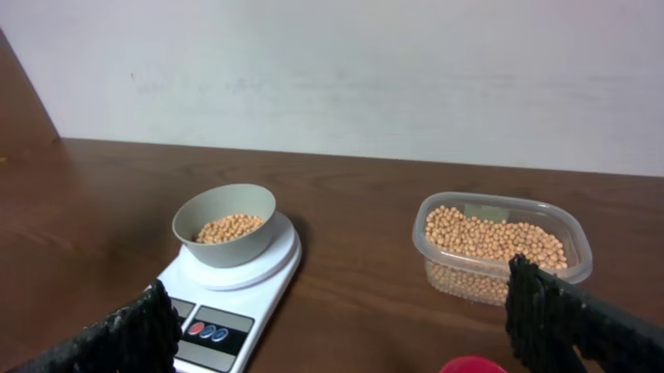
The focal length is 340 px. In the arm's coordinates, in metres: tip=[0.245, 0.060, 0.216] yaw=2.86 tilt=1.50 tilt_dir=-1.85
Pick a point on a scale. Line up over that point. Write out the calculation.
Scale: at (224, 298)
Going straight down, the gripper lands: below the image
Offset right in the image: about -0.125 m
Offset up in the image: about 0.191 m
Image right, in the arm's axes = (cos(yaw), sin(yaw)) = (cos(2.86), sin(2.86)) = (-0.961, 0.278)
Image up, in the arm's axes = (-sin(yaw), cos(yaw)) = (-0.278, -0.961)
Move = offset right * image right + offset up * image up = -0.125 * (-0.961, 0.278) + 0.191 * (-0.278, -0.961) = (0.067, -0.218) m
New position = tip + move = (0.245, 0.060) + (0.067, -0.218) = (0.312, -0.158) m
Distance to move = sqrt(0.067^2 + (-0.218)^2) = 0.228 m
Lined up to begin with (within 0.02 m)? 0.228 >= 0.02, so no
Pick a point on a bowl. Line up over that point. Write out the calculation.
Bowl: at (236, 198)
Going straight down, the gripper lands: below the image
Offset right in the image: about -0.133 m
Offset up in the image: about 0.315 m
Image right, in the arm's axes = (cos(yaw), sin(yaw)) = (cos(2.86), sin(2.86)) = (-0.961, 0.278)
Image up, in the arm's axes = (-sin(yaw), cos(yaw)) = (-0.278, -0.961)
Move = offset right * image right + offset up * image up = -0.133 * (-0.961, 0.278) + 0.315 * (-0.278, -0.961) = (0.040, -0.340) m
New position = tip + move = (0.245, 0.060) + (0.040, -0.340) = (0.285, -0.280) m
Distance to move = sqrt(0.040^2 + (-0.340)^2) = 0.342 m
Lined up to begin with (within 0.02 m)? 0.342 >= 0.02, so no
